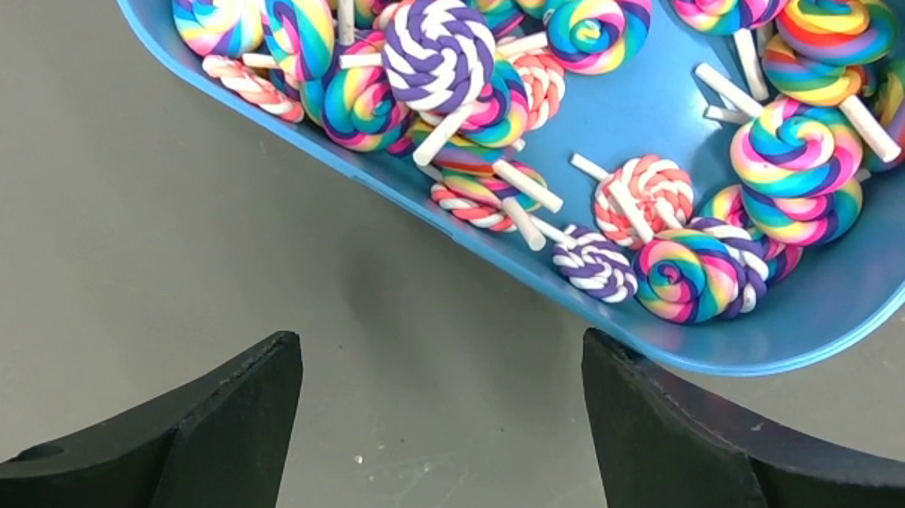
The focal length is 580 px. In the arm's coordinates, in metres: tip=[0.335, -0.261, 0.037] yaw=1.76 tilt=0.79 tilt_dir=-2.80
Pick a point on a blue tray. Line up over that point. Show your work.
Blue tray: pixel (625, 113)
Where the gripper would land: (452, 328)
Error right in the picture: about 0.050 m
Error up in the picture: about 0.064 m
Picture right, in the arm's axes = (cos(yaw), sin(yaw)) = (cos(1.76), sin(1.76)) = (-0.188, 0.982)
Picture up, in the arm's axes = (-sin(yaw), cos(yaw)) = (-0.982, -0.188)
Move = error right * picture right + error up * picture up = 0.050 * (-0.188, 0.982) + 0.064 * (-0.982, -0.188) = (-0.072, 0.037) m
Target = tip + move = (0.335, -0.261) + (-0.072, 0.037) = (0.263, -0.224) m
Distance to move = sqrt((-0.072)^2 + 0.037^2) = 0.081 m
Lined up before the move (within 0.02 m)? 0.081 >= 0.02, so no
